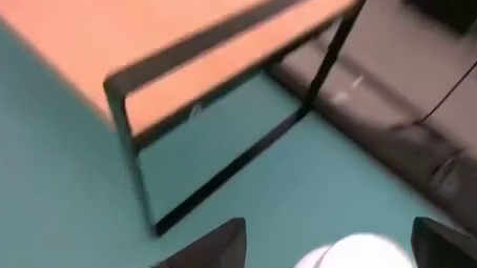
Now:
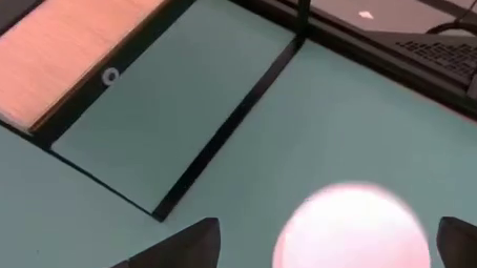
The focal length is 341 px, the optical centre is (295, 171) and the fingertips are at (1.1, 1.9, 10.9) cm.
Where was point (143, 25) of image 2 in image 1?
[226, 80]
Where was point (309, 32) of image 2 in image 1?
[314, 105]
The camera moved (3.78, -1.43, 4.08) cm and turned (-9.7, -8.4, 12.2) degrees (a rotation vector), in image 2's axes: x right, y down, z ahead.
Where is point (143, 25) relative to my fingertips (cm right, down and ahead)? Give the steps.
Same point in image 1: (226, 80)
Lens distortion: small
Corrected for the turn = (226, 80) rotated by (9.7, 8.4, -12.2) degrees = (250, 30)
Disparity in x = 250 − 143 = 107 px
Pixels from centre = 250 − 295 = -45 px
Depth = (focal length × move right − pixels from centre × move ahead) ÷ disparity = (341 × 3.78 − (-45) × 4.08) ÷ 107 = (1288.98 − (-183.6)) ÷ 107 = 1472.58 ÷ 107 = 13.8 cm
Right of the camera = (x − centre x) × depth ÷ focal length = (143 − 295) × 13.8 ÷ 341 = -6.2 cm
Down from the camera = (y − centre y) × depth ÷ focal length = (25 − 171) × 13.8 ÷ 341 = -5.9 cm
Offset = (right, down, depth) − fingertips = (-6.2, -5.9, 13.8) − (1.1, 1.9, 10.9) = (-7.3, -7.8, 2.9) cm
Between the fingers? no
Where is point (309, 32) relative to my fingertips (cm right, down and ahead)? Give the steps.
Same point in image 1: (314, 105)
Lens distortion: small
Corrected for the turn = (314, 105) rotated by (9.7, 8.4, -12.2) degrees = (345, 33)
Disparity in x = 345 − 309 = 36 px
Pixels from centre = 345 − 295 = 50 px
Depth = (focal length × move right − pixels from centre × move ahead) ÷ disparity = (341 × 3.78 − 50 × 4.08) ÷ 36 = (1288.98 − 204) ÷ 36 = 1084.98 ÷ 36 = 30.1 cm
Right of the camera = (x − centre x) × depth ÷ focal length = (309 − 295) × 30.1 ÷ 341 = 1.2 cm
Down from the camera = (y − centre y) × depth ÷ focal length = (32 − 171) × 30.1 ÷ 341 = -12.3 cm
Offset = (right, down, depth) − fingertips = (1.2, -12.3, 30.1) − (1.1, 1.9, 10.9) = (0.1, -14.2, 19.2) cm
Between the fingers? no
